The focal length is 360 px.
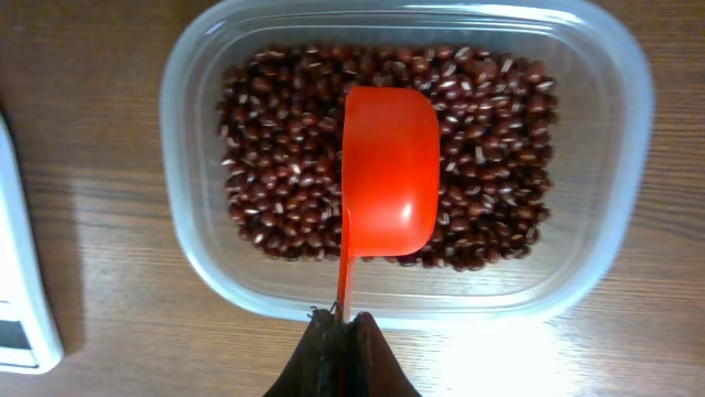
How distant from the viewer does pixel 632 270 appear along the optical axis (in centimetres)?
20.2

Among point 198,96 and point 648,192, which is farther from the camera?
point 648,192

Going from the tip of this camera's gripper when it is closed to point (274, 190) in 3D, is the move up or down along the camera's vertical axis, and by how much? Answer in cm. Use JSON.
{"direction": "up", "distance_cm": 3.8}

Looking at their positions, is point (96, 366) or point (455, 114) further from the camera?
point (96, 366)

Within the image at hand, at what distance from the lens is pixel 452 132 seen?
15.2 cm

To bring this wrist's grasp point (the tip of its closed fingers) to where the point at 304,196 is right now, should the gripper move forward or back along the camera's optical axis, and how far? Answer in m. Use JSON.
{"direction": "forward", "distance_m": 0.057}

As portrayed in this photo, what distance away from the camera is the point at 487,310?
0.216m

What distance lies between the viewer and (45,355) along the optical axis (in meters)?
0.230

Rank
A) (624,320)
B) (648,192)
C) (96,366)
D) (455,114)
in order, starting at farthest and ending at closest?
(96,366), (624,320), (648,192), (455,114)

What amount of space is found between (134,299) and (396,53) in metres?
0.220

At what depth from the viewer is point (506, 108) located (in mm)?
144

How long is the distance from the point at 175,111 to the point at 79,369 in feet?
0.781

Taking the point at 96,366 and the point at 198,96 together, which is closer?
the point at 198,96

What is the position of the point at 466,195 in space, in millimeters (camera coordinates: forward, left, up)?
(155, -51, 1)

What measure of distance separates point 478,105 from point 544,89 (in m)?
0.025

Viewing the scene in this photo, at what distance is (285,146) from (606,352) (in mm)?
229

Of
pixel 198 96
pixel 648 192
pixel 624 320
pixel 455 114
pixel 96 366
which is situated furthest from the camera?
pixel 96 366

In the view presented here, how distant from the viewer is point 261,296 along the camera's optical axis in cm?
22.2

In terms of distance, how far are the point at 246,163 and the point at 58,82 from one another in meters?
0.138

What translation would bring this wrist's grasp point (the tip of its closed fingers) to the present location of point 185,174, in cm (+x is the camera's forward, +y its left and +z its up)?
(3.4, 5.9, 4.3)

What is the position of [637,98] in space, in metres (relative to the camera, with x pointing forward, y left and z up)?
(0.172, -0.140, 0.048)

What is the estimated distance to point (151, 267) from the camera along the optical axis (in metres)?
0.224

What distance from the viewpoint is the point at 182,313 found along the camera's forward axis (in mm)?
231

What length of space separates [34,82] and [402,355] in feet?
0.881

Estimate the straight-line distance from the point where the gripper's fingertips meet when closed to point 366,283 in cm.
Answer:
12.3

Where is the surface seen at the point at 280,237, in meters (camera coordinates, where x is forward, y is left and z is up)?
(0.157, 0.030, -0.017)

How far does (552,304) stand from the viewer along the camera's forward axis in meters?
0.212
